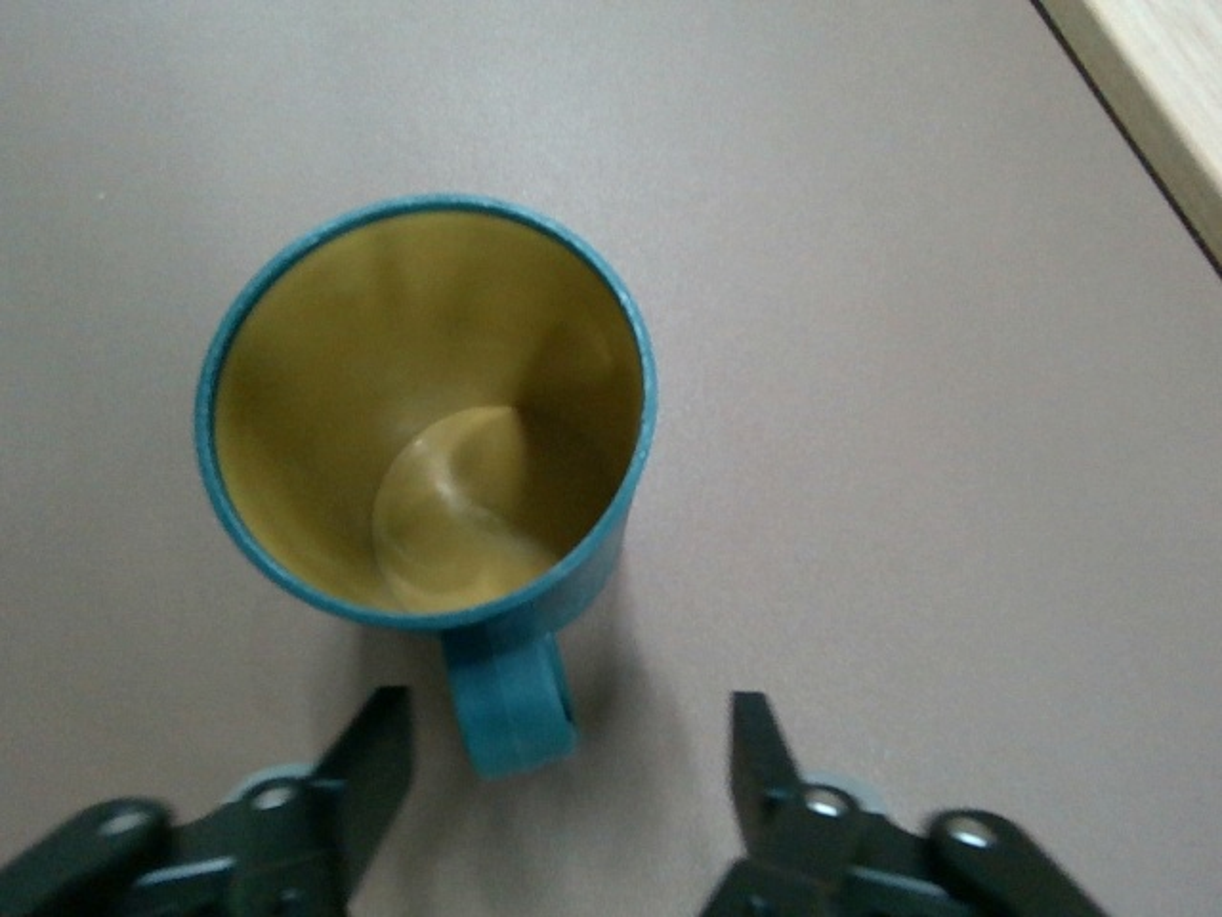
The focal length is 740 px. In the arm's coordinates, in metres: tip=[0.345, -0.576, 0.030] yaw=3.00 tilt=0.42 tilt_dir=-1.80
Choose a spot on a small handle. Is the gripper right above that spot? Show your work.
Small handle: at (510, 705)
Spot straight below the gripper: (570, 746)
Offset right in the image ~ -0.009 m
Offset up in the image ~ 0.008 m
Image right, in the arm's axes = (cos(yaw), sin(yaw)) = (cos(3.00), sin(3.00)) = (-0.990, 0.141)
Image up, in the arm's axes = (-sin(yaw), cos(yaw)) = (-0.141, -0.990)
Move = offset right * image right + offset up * image up = -0.009 * (-0.990, 0.141) + 0.008 * (-0.141, -0.990) = (0.008, -0.009) m
Target = tip + move = (0.345, -0.576) + (0.008, -0.009) = (0.353, -0.585) m
Distance to move = sqrt(0.008**2 + (-0.009)**2) = 0.012 m
Lined up (within 0.02 m)? 0.012 < 0.02, so yes
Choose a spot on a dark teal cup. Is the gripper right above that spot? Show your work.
Dark teal cup: at (432, 411)
Spot straight below the gripper: (570, 746)
Offset right in the image ~ -0.041 m
Offset up in the image ~ 0.091 m
Image right, in the arm's axes = (cos(yaw), sin(yaw)) = (cos(3.00), sin(3.00)) = (-0.990, 0.141)
Image up, in the arm's axes = (-sin(yaw), cos(yaw)) = (-0.141, -0.990)
Move = offset right * image right + offset up * image up = -0.041 * (-0.990, 0.141) + 0.091 * (-0.141, -0.990) = (0.028, -0.096) m
Target = tip + move = (0.345, -0.576) + (0.028, -0.096) = (0.373, -0.672) m
Distance to move = sqrt(0.028**2 + (-0.096)**2) = 0.100 m
Lined up (within 0.02 m)? 0.100 >= 0.02, so no
